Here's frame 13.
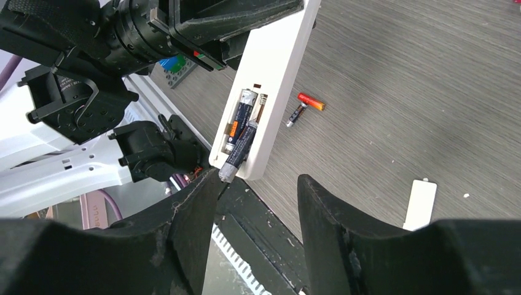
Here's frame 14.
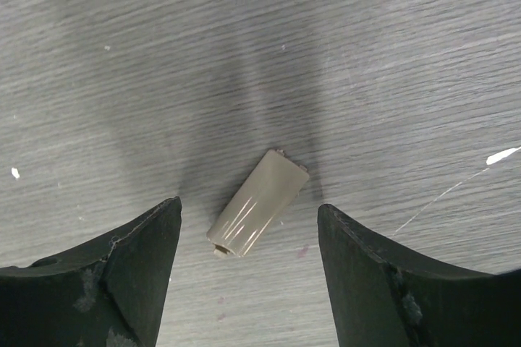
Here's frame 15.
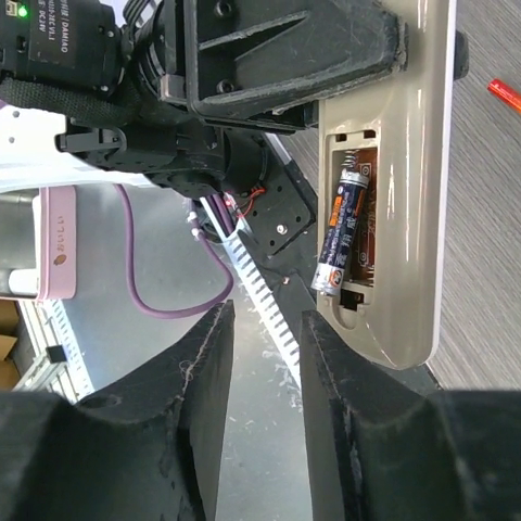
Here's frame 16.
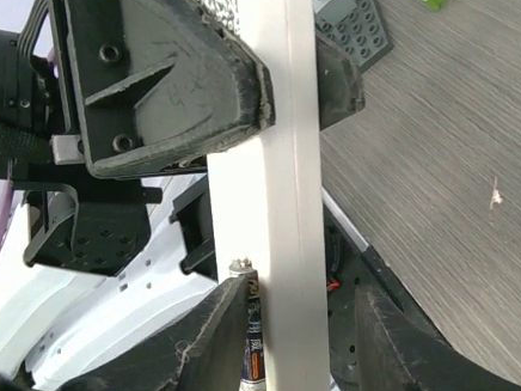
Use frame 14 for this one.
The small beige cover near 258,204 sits 0.8cm from the gripper's fingertips.
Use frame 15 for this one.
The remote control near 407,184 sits 5.9cm from the gripper's fingertips.
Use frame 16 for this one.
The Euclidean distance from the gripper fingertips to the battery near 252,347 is 2.0cm.
